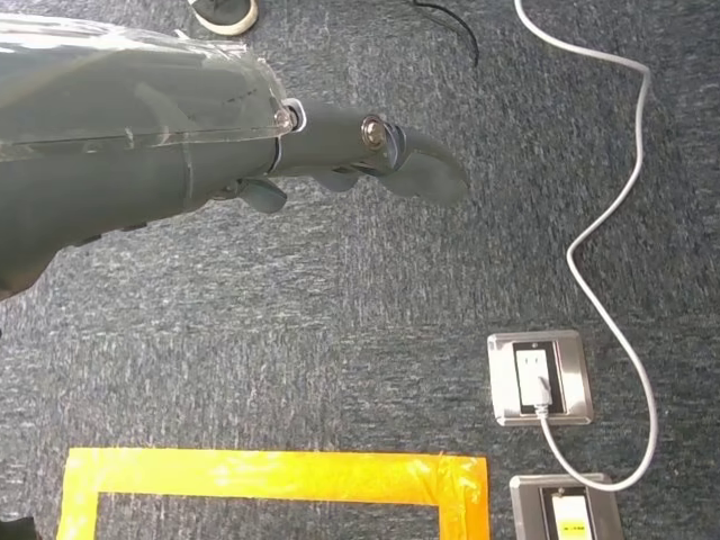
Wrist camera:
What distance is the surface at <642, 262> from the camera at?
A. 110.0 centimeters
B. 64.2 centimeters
B. 64.2 centimeters
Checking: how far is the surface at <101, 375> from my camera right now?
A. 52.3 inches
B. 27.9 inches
B. 27.9 inches
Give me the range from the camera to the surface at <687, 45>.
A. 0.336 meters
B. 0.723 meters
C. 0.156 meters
B. 0.723 meters
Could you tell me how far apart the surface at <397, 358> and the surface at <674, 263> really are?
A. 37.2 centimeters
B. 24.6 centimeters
A. 37.2 centimeters
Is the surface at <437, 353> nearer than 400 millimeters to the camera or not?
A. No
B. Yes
A. No
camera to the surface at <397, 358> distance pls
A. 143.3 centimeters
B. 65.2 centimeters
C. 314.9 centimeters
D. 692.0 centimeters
B. 65.2 centimeters
